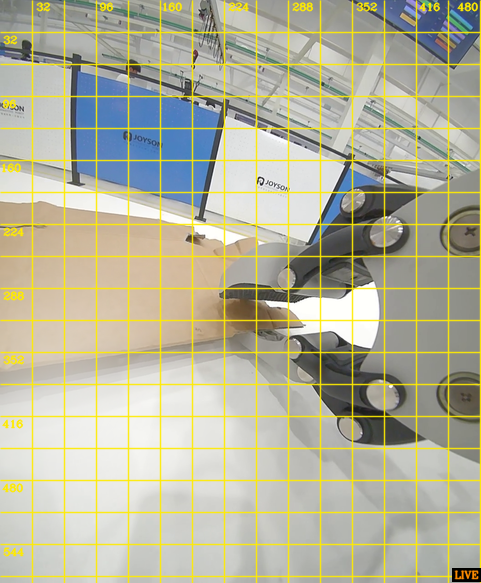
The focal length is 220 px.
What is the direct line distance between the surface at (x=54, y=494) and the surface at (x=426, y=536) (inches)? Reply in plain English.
It's about 5.3 inches.
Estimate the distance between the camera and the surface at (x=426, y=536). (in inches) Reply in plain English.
Depth: 3.1 inches.
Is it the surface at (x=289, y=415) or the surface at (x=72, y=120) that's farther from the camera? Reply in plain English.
Looks like the surface at (x=72, y=120).
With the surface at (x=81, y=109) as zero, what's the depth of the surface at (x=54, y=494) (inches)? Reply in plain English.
I'd say -73.5 inches.
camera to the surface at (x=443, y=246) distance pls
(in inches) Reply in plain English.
2.0 inches, roughly.
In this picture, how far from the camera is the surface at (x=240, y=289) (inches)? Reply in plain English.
It's 4.3 inches away.
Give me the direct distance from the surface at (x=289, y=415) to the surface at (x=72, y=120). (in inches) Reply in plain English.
My estimate is 119.9 inches.
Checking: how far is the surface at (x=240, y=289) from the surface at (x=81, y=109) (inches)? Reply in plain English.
Around 116.4 inches.
